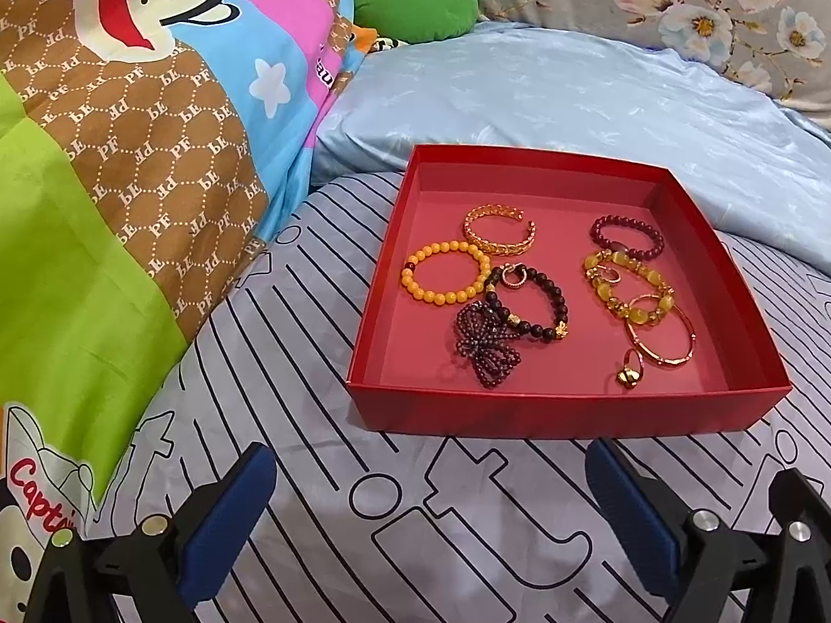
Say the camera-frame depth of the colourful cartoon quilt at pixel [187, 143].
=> 229 millimeters
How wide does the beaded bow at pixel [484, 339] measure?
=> 33 millimeters
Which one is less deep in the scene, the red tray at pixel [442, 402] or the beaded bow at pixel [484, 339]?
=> the red tray
